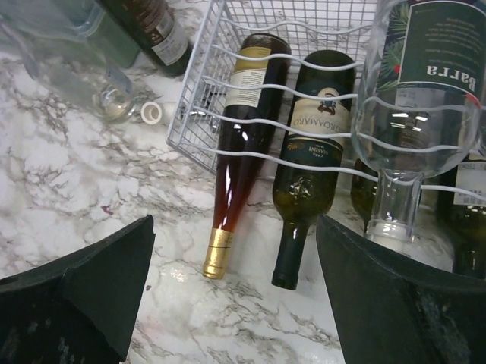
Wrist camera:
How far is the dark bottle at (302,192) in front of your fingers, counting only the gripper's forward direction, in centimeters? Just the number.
12.8
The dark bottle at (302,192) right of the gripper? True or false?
True
